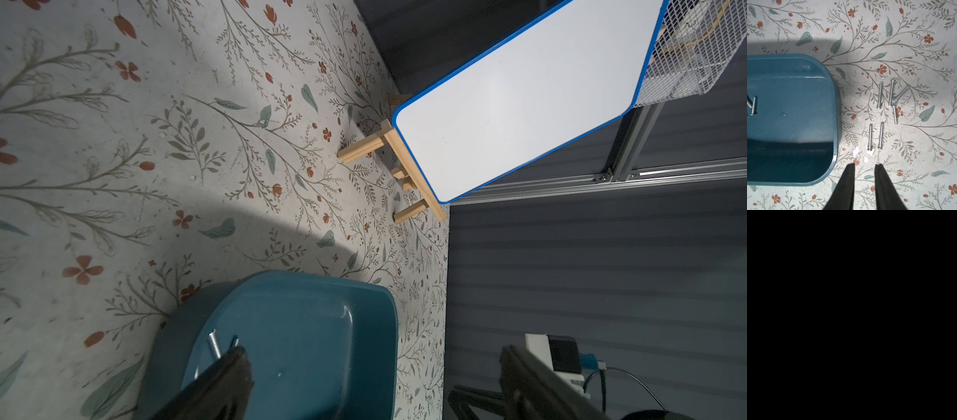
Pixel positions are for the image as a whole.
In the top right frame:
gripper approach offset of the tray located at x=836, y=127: 0.06 meters
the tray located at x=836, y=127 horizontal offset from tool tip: 0.04 meters left
